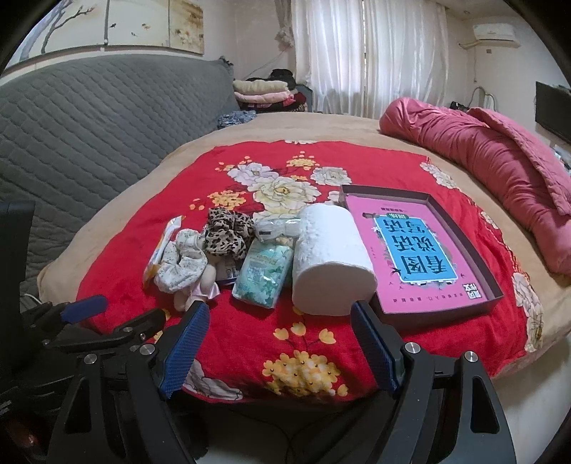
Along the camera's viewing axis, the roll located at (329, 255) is 210mm out.
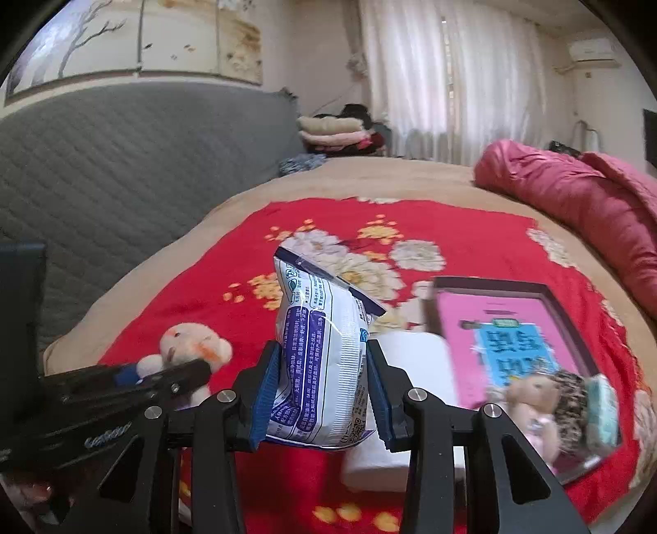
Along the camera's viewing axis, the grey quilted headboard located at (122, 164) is 477mm out.
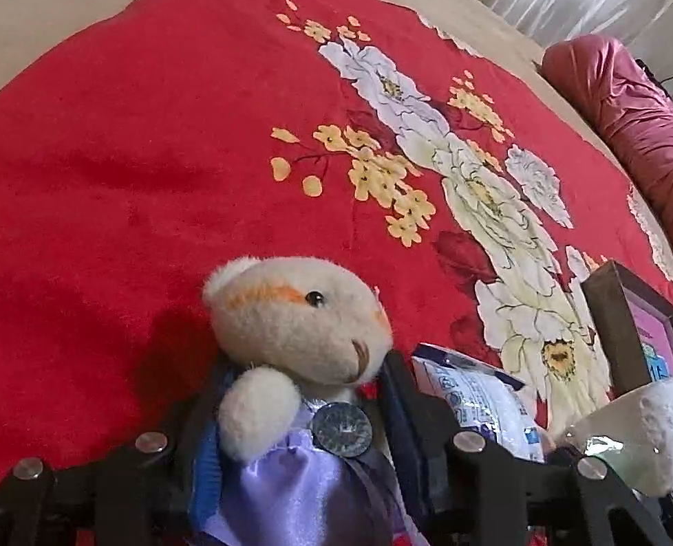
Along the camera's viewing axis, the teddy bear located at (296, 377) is 104mm out.
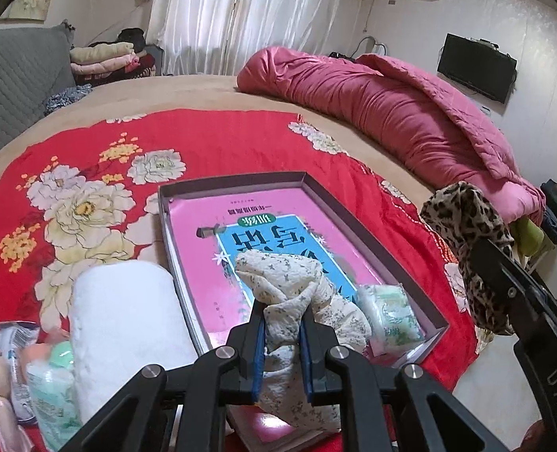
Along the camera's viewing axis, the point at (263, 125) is 608mm out.
